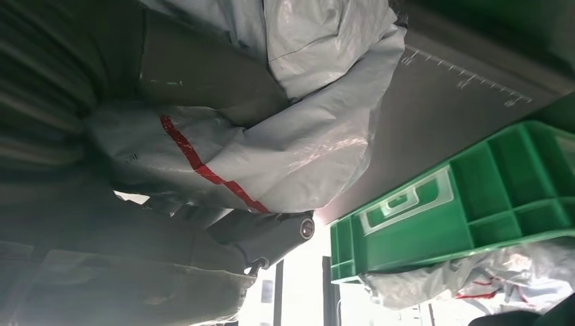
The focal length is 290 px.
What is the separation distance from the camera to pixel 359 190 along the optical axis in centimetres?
36.1

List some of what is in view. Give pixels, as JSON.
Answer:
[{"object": "package", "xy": [291, 156]}]

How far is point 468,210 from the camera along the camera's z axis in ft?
0.89
